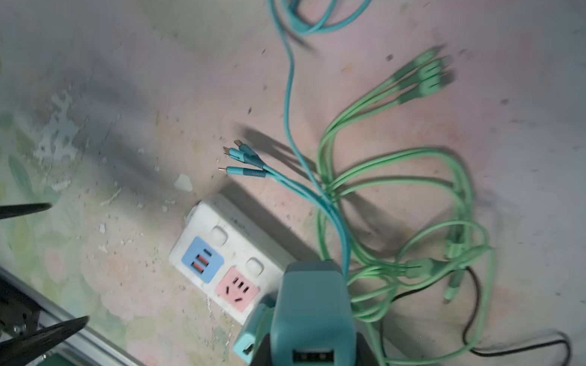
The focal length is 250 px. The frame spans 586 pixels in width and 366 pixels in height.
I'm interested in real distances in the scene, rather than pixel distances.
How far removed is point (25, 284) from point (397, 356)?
48.5cm

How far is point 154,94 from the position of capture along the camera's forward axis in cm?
26.1

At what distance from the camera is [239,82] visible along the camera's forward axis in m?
0.237

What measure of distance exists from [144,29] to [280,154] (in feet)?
0.538

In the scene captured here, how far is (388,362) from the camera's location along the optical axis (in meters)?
0.214

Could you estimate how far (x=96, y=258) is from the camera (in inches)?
12.64

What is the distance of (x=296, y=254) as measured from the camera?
0.252 meters

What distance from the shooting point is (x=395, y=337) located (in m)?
0.240

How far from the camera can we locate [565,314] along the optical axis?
0.196m

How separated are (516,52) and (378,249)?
0.175 meters

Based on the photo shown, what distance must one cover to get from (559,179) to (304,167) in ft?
0.662

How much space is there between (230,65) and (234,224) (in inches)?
5.20

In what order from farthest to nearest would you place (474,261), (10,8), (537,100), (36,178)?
(36,178) > (10,8) > (474,261) > (537,100)

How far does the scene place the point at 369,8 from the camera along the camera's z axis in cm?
20.0

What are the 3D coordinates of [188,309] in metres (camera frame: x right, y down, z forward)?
(-0.122, 0.141, 0.300)

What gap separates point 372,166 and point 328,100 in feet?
0.210

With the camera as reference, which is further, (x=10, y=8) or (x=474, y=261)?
(x=10, y=8)

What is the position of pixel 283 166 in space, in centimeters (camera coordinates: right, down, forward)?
(-0.7, -1.4, 24.0)

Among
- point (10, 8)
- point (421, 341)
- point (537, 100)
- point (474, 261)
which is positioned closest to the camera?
point (537, 100)

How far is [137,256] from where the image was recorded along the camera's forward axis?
0.304 m

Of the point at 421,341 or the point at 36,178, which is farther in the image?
the point at 36,178

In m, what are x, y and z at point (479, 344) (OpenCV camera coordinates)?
(0.177, 0.143, 0.220)
